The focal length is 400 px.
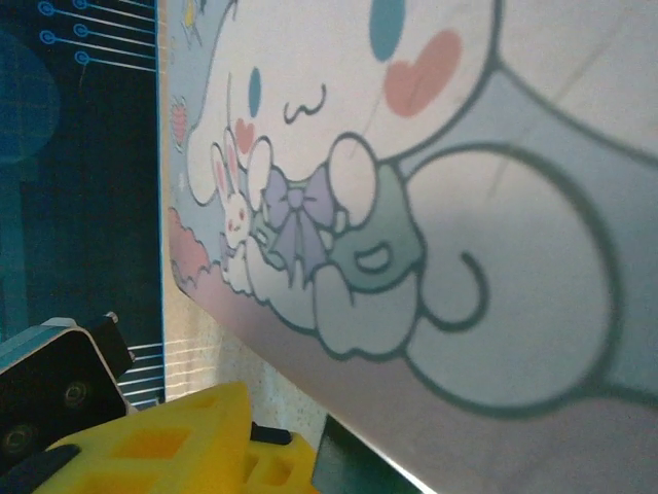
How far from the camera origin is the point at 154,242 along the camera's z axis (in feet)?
2.10

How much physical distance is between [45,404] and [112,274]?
54.8 centimetres

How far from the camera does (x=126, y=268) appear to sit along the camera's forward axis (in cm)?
62.3

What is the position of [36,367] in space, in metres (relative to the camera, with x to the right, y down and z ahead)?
(-0.089, 0.035, 0.121)

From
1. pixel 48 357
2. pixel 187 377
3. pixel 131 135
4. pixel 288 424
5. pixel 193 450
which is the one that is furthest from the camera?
pixel 131 135

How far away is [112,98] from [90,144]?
7.7 cm

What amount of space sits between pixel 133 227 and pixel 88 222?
2.37 inches

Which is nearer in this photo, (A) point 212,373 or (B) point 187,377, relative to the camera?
(A) point 212,373

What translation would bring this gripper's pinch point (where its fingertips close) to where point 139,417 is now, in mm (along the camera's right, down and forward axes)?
(-36, -5, -21)

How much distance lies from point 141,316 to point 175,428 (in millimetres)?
636

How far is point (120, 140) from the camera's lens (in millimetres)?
603

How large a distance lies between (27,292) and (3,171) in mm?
167

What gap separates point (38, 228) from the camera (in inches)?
21.96

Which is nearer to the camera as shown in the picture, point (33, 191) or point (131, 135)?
point (33, 191)

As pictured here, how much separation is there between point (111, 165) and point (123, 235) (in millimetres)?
106

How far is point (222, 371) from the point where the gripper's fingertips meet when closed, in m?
0.27

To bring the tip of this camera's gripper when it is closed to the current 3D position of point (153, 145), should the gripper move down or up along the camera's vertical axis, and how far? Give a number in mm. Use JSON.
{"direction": "up", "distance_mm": 200}

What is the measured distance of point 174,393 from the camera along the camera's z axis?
0.53 m

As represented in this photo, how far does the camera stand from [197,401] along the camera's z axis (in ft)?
0.26

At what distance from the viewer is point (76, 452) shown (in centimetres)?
6.2

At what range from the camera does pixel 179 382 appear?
1.643 feet

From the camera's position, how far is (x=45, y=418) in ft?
0.40

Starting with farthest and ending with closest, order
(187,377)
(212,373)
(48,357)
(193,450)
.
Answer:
1. (187,377)
2. (212,373)
3. (48,357)
4. (193,450)

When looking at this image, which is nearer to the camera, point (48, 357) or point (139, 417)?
point (139, 417)

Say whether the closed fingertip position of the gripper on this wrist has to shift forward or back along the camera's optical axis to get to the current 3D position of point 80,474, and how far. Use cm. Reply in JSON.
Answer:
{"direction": "back", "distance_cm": 3.7}

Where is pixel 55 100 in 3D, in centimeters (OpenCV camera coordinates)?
(-38.5, -21.0, 55.6)

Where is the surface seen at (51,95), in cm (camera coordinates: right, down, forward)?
(-38.7, -21.7, 55.3)
